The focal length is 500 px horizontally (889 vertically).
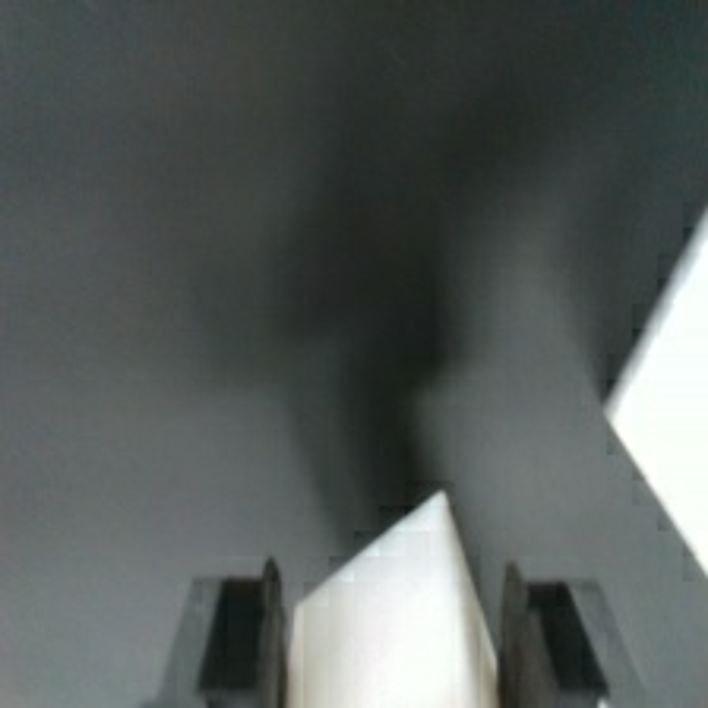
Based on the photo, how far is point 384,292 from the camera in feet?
0.34

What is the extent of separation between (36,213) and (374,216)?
6.4 centimetres

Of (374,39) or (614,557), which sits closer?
(374,39)

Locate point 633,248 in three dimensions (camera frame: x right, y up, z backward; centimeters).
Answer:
(5.7, 1.2, -10.5)

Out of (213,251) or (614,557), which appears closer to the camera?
(213,251)

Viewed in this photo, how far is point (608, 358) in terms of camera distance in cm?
11.0

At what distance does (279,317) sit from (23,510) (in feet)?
0.20

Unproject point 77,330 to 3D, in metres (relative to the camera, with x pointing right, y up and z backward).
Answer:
(-0.056, 0.002, -0.100)

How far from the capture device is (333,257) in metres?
0.10

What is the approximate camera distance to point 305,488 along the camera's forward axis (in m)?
0.11

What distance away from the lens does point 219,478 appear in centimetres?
10.8

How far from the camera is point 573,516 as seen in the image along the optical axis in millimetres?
117

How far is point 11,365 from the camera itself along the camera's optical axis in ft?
0.33

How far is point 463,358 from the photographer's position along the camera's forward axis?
107mm

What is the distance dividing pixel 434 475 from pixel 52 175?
3.31 inches

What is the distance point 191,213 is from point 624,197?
8.7 centimetres

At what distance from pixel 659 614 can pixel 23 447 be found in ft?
0.49

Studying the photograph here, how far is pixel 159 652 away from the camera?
118 millimetres

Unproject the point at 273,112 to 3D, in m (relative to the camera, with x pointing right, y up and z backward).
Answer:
(-0.016, 0.025, -0.095)
